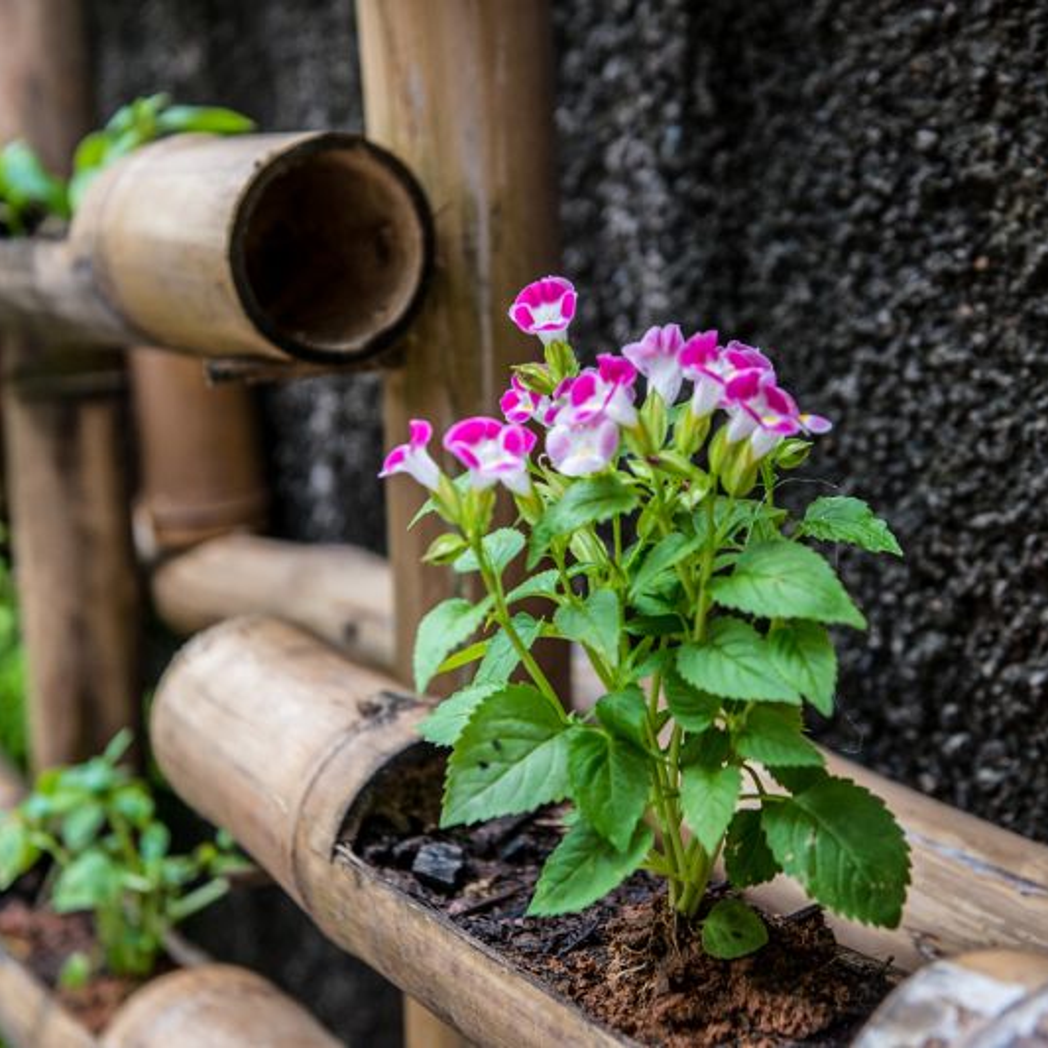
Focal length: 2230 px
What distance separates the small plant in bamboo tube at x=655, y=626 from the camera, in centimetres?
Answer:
Roughly 68.7 centimetres from the viewpoint.
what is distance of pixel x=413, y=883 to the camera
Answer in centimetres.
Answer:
I'd say 76.5 centimetres.
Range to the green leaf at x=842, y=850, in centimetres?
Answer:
Close to 65.5 centimetres.
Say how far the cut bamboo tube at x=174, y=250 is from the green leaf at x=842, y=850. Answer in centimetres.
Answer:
I get 36.0 centimetres.
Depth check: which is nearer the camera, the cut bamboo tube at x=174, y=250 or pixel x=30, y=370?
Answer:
Pretty sure it's the cut bamboo tube at x=174, y=250.
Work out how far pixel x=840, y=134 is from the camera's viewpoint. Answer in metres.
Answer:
Roughly 0.900 metres.
